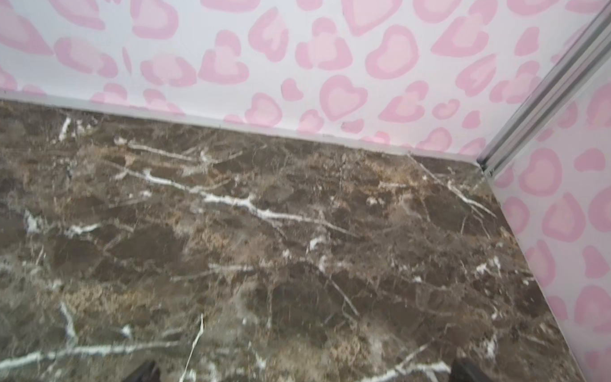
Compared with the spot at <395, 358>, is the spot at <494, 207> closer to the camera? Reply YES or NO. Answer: NO.
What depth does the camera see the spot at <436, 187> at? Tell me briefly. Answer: It's about 0.461 metres away.
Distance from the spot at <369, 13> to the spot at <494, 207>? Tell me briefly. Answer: It's about 0.325 metres.
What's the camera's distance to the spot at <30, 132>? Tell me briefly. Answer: 0.375 metres, roughly.
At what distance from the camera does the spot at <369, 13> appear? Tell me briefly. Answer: Around 0.368 metres.
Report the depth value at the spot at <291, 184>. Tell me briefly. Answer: Around 0.409 metres.
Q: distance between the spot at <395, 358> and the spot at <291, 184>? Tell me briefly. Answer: It's about 0.222 metres.
